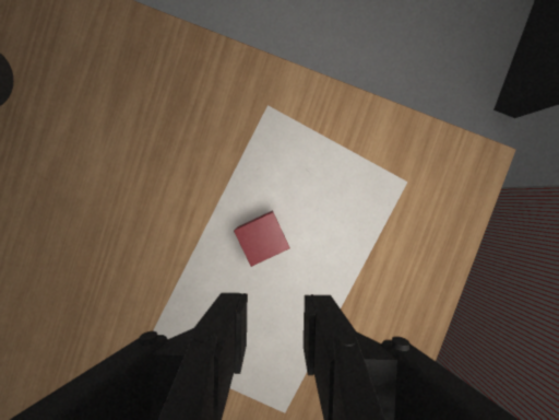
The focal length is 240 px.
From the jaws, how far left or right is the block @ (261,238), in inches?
0.8 in to the left, roughly.
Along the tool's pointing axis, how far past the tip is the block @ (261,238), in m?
That'd be 0.211 m.
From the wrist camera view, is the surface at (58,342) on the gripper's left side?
Yes
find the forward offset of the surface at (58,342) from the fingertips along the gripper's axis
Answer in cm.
Still 24.2 cm.
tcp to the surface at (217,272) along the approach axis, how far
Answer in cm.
25.1 cm ahead.
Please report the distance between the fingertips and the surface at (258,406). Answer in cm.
It measures 37.1 cm.
